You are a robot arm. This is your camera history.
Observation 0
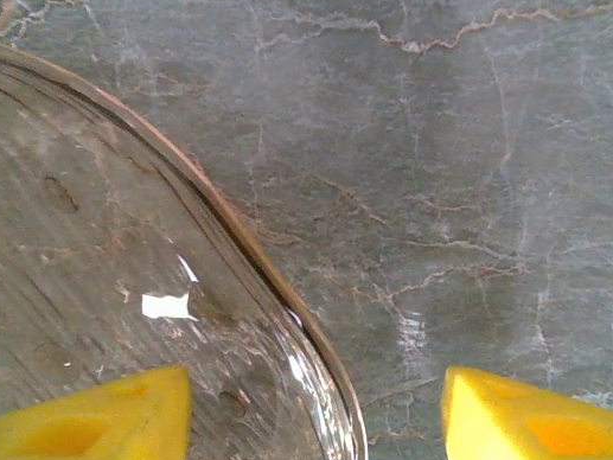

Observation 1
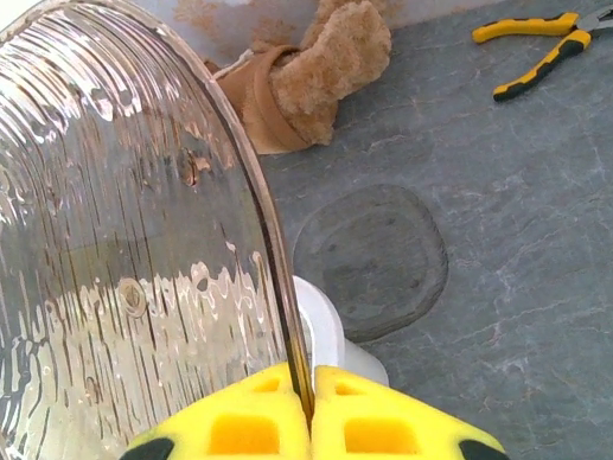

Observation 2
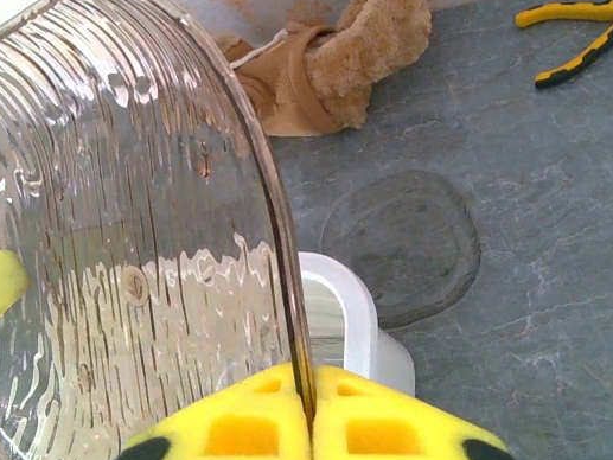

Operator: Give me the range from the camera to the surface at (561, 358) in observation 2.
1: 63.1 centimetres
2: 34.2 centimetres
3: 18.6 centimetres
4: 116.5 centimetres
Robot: 2
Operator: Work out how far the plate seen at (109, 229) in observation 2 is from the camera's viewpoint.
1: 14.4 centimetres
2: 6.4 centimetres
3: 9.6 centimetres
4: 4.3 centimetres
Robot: 1
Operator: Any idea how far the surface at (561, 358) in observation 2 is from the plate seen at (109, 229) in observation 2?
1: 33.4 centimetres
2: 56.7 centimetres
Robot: 1
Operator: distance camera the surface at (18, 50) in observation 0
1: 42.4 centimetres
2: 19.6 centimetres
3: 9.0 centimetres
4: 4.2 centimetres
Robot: 3
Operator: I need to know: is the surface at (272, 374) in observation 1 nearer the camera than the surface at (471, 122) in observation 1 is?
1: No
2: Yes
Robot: 2
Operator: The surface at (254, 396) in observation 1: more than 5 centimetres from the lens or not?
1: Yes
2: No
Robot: 1
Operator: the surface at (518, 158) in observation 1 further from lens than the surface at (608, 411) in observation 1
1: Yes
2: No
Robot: 1
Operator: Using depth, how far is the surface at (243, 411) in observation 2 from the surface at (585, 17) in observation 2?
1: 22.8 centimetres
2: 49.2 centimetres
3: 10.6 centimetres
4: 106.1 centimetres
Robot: 2
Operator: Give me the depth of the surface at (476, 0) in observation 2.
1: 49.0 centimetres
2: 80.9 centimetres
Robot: 1
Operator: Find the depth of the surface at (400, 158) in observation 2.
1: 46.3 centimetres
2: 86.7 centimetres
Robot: 1
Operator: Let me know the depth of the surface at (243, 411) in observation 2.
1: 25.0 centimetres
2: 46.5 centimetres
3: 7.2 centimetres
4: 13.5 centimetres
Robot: 3
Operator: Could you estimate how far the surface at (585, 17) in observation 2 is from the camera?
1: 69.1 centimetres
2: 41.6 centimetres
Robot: 2
